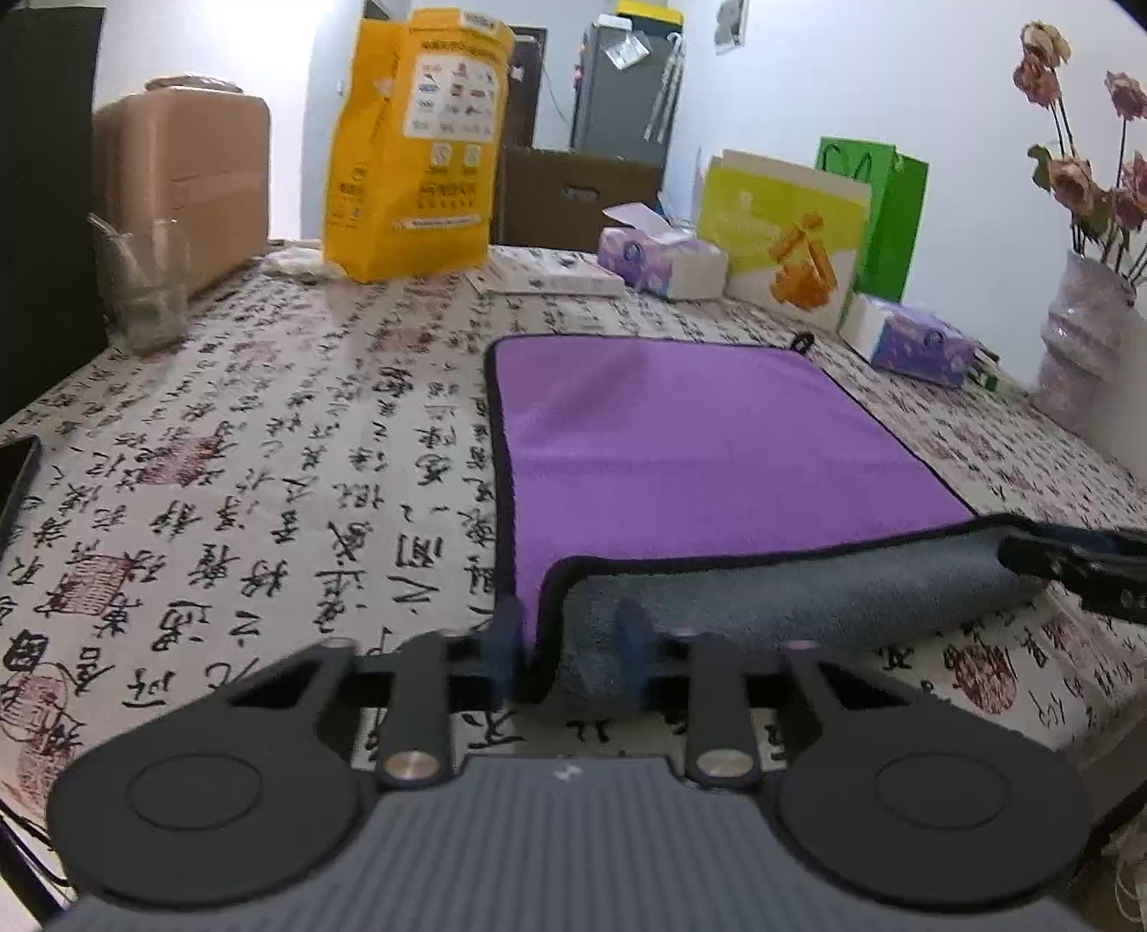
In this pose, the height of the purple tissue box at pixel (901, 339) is 6.3 cm.
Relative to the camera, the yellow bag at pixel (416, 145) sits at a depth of 44.9 cm.
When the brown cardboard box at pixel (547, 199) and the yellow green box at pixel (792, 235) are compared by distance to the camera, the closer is the yellow green box.
